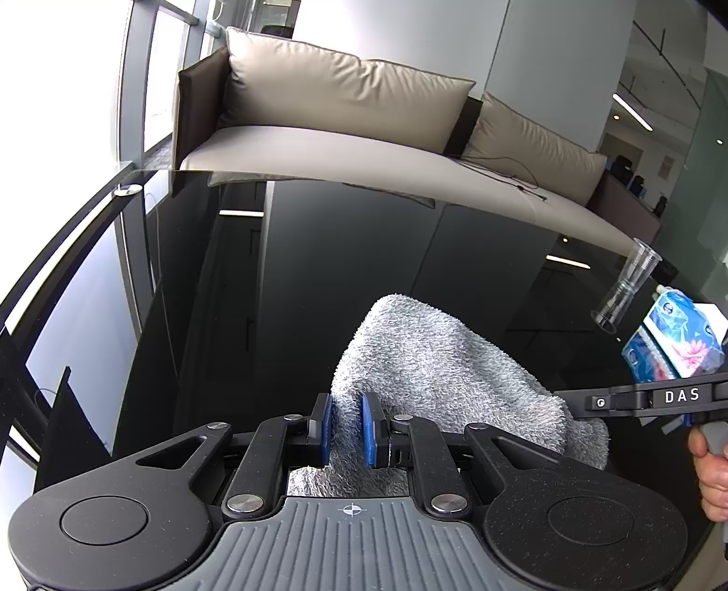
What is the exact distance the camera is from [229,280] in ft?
0.865

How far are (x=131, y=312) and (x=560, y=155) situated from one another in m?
1.941

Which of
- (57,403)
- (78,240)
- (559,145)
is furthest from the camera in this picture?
(559,145)

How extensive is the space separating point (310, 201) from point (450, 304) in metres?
0.224

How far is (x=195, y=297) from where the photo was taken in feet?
0.785

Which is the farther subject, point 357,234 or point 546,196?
point 546,196

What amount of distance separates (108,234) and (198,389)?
223 millimetres

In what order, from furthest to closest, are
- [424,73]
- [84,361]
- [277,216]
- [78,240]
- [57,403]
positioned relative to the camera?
[424,73]
[277,216]
[78,240]
[84,361]
[57,403]

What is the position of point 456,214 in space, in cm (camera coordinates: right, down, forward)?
(14.5, -12.8, 52.2)

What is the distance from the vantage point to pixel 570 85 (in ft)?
4.958

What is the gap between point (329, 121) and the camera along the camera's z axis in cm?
115.6

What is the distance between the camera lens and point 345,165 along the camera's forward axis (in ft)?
2.678

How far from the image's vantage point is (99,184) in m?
1.330

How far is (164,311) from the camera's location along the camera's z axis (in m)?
0.219

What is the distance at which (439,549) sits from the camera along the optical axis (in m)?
0.048

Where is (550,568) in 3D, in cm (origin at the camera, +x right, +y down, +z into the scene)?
(3.4, 4.6, 3.9)

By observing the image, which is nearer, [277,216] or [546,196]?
[277,216]

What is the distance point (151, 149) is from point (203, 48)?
5.927ft

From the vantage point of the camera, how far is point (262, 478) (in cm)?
6.9

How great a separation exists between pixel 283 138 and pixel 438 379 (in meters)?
0.945

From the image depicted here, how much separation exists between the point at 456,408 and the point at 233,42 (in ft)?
4.373

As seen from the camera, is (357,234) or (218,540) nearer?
(218,540)

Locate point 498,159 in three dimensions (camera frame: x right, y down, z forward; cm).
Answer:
(63.7, -65.1, 146.9)
